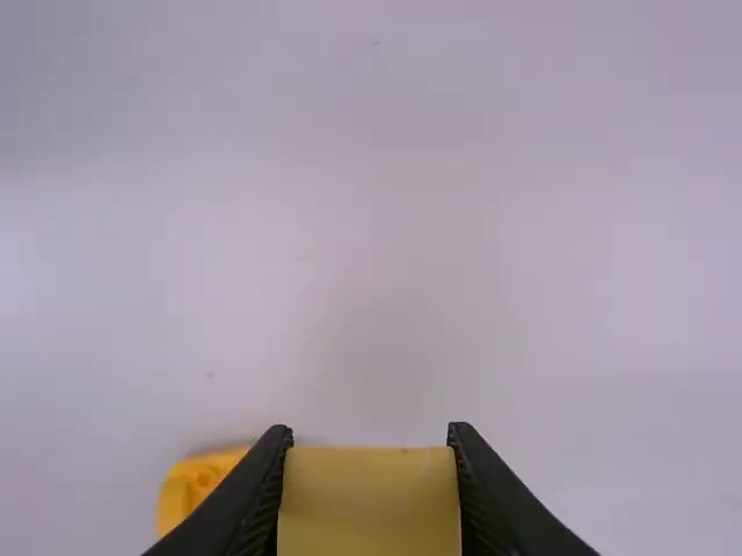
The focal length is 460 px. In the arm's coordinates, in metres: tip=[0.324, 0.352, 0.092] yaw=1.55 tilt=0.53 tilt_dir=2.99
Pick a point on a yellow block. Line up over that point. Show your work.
Yellow block: at (371, 511)
Where the gripper would land: (375, 449)
Gap right in the picture ≈ -0.002 m
Gap up in the picture ≈ -0.005 m
Picture right, in the arm's axes = (cos(yaw), sin(yaw)) = (cos(1.55), sin(1.55)) = (0.021, 1.000)
Picture up, in the arm's axes = (-sin(yaw), cos(yaw)) = (-1.000, 0.021)
Move = gap right × picture right + gap up × picture up = -0.002 × (0.021, 1.000) + (-0.005) × (-1.000, 0.021) = (0.005, -0.002) m
Goal = tip + move = (0.324, 0.352) + (0.005, -0.002) = (0.329, 0.350) m
Length of the move = √(0.005² + (-0.002)²) = 0.005 m
Lined up before the move (within 0.02 m)? 0.005 < 0.02, so yes
